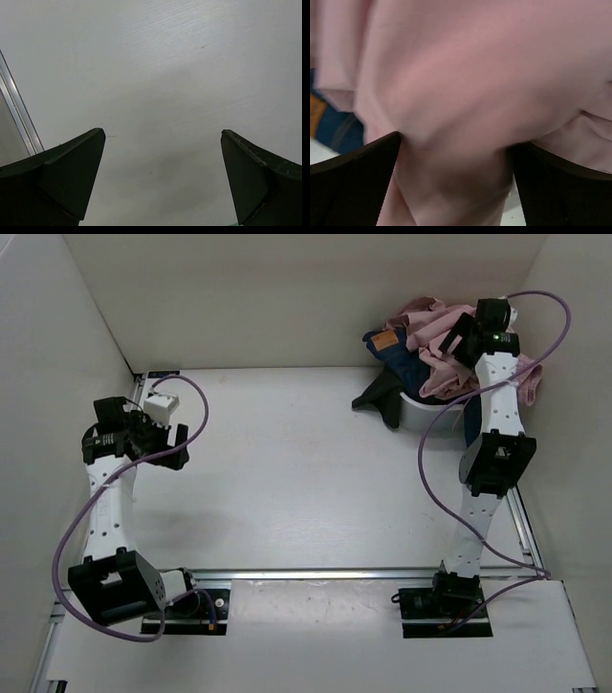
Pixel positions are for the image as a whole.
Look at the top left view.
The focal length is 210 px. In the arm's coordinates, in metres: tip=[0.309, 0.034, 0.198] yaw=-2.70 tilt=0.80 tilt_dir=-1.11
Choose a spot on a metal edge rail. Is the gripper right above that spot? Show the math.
Metal edge rail: at (16, 108)
Spot straight below the gripper: (169, 110)
Gap right in the picture ~ -0.256 m
Gap up in the picture ~ 0.001 m
Picture right, in the arm's axes = (cos(yaw), sin(yaw)) = (cos(-2.70), sin(-2.70)) = (-0.904, -0.427)
Picture up, in the arm's axes = (-sin(yaw), cos(yaw)) = (0.427, -0.904)
Move = gap right * picture right + gap up * picture up = -0.256 * (-0.904, -0.427) + 0.001 * (0.427, -0.904) = (0.232, 0.108) m
Target = tip + move = (0.309, 0.034) + (0.232, 0.108) = (0.541, 0.142) m
Distance to move = sqrt(0.232**2 + 0.108**2) = 0.256 m
Lined up (within 0.02 m)? 0.256 >= 0.02, so no
